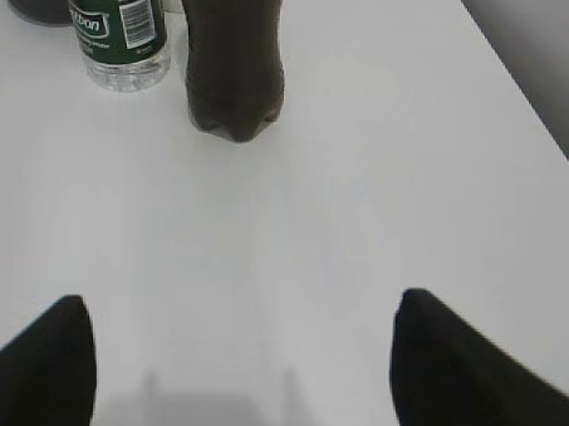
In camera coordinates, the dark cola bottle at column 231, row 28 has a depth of 13.3 inches.
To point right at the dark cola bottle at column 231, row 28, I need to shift 0.1 inches left and 1.0 inches up.
